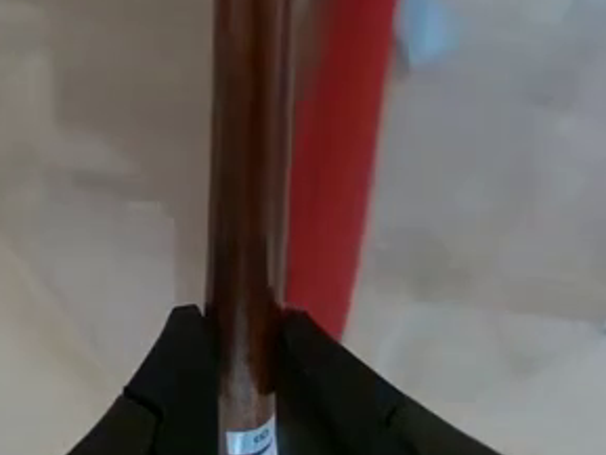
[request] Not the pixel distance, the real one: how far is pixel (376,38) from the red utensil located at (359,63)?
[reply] 0.5 cm
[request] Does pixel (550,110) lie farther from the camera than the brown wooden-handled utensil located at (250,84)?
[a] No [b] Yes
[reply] [b] Yes
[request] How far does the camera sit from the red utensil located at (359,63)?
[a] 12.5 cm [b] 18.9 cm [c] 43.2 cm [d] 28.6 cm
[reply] [a] 12.5 cm
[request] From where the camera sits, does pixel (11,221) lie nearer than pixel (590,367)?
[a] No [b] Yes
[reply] [b] Yes
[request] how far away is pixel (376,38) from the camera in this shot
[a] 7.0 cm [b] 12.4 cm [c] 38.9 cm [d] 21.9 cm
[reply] [b] 12.4 cm
